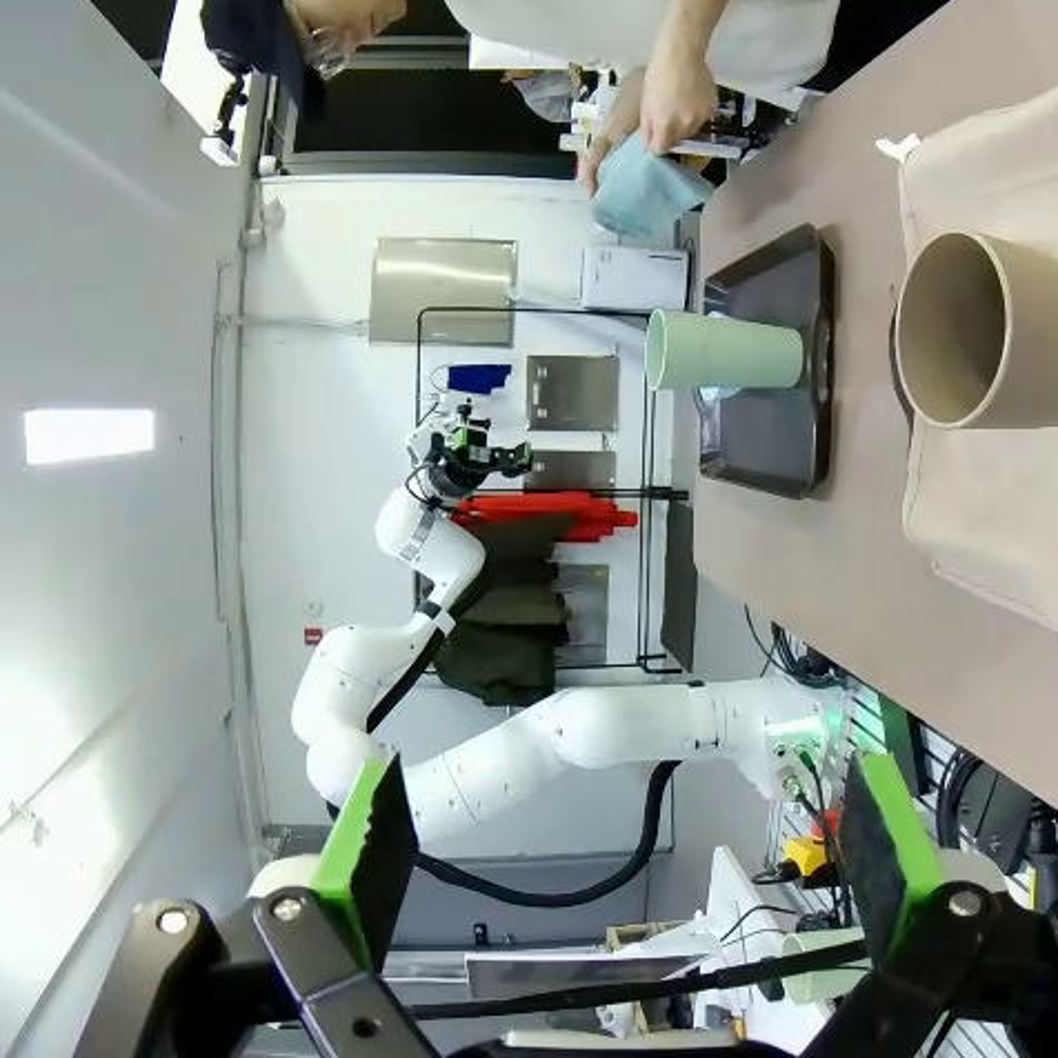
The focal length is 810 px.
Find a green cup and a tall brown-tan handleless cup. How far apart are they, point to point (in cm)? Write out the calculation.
Green cup: pixel (690, 352), depth ≈ 79.1 cm
Tall brown-tan handleless cup: pixel (1016, 336), depth ≈ 27.4 cm
Difference in the image plane ≈ 13.8 cm
Depth difference = 79.1 - 27.4 = 51.7 cm
Distance = √(difference in the image plane² + depth difference²) = √(13.8² + 51.7²) = 53.5 cm
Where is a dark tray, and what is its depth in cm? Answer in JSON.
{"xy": [765, 436], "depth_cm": 93.7}
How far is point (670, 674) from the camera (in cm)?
467.0
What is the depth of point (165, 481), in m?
3.42
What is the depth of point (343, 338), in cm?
419.1
